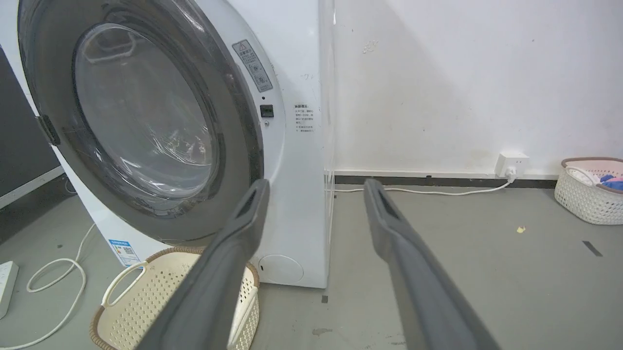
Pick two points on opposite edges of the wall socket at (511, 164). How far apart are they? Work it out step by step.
Actual size ≈ 11.2 cm
Opposite edges: (496, 164), (527, 165)
Apparent size = √((527 - 496)² + (165 - 164)²) = 31 px
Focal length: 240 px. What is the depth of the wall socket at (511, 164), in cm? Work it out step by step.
Distance = focal length × actual size / apparent size = 240 × 11.2 / 31 = 86.7 cm
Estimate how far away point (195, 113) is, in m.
0.451
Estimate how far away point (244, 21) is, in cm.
34.4
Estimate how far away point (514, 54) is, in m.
0.739
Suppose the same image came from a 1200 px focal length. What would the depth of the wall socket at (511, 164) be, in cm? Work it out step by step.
Distance = focal length × actual size / apparent size = 1200 × 11.2 / 31 = 433.5 cm
